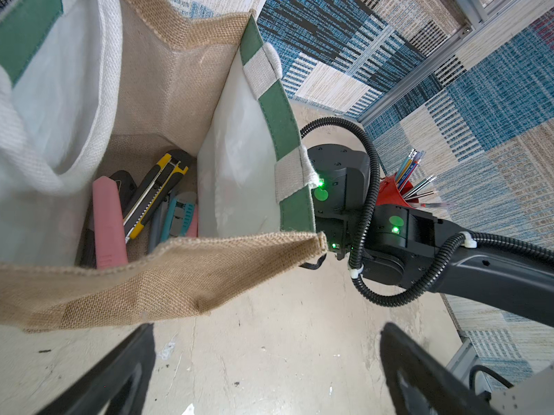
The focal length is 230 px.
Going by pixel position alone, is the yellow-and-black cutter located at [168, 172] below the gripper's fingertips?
no
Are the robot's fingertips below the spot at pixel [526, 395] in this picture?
no
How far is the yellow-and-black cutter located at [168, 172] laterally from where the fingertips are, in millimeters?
left by 145 millimeters
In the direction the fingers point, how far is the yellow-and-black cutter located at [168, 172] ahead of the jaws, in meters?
0.255 meters
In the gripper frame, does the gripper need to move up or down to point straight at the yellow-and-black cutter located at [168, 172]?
down
